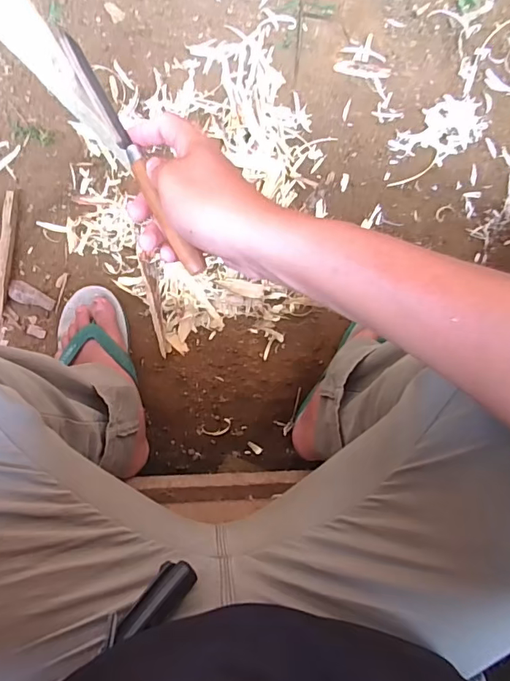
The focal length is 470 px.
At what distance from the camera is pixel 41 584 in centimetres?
31.6

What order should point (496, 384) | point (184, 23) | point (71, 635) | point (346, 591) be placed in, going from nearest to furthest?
point (496, 384) → point (71, 635) → point (346, 591) → point (184, 23)

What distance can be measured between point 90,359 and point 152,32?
453mm

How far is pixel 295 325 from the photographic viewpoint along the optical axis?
2.197 ft

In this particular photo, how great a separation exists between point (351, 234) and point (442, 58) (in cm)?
58.7

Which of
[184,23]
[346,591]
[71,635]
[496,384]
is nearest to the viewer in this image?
[496,384]

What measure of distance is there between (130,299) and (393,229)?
38.1cm

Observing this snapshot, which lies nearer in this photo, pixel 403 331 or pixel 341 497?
pixel 403 331

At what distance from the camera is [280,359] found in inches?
26.61

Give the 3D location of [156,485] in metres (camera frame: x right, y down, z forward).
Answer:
(-0.137, 0.203, 0.655)

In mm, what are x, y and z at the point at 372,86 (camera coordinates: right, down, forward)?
(162, -351, 648)

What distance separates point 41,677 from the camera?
1.047 ft

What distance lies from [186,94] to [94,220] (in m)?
0.213

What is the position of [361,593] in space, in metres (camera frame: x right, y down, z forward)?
(0.082, 0.194, 0.360)

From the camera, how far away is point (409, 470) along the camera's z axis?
35.5 centimetres

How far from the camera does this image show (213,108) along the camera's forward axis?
2.076ft

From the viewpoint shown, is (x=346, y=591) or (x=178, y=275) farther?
(x=178, y=275)

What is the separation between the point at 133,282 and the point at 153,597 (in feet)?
1.412

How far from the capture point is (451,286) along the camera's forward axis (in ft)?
0.798

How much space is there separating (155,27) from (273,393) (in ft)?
1.741

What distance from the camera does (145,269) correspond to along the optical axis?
66.0cm

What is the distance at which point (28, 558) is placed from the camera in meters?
0.315

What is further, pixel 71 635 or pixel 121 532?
pixel 121 532
